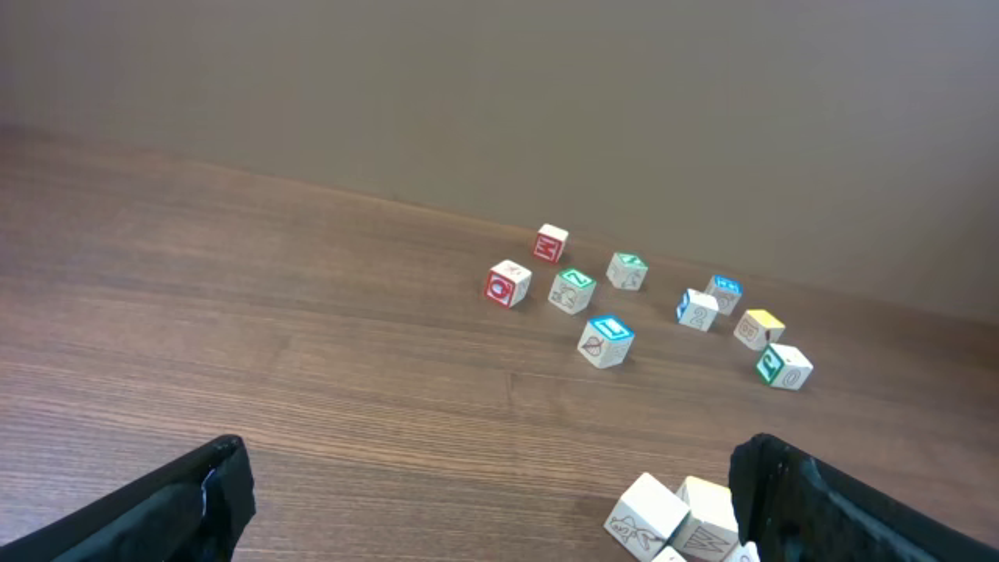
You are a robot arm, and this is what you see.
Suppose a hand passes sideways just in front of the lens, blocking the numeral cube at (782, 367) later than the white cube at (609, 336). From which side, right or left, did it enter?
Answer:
Left.
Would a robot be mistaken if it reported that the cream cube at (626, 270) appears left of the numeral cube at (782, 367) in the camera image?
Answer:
No.
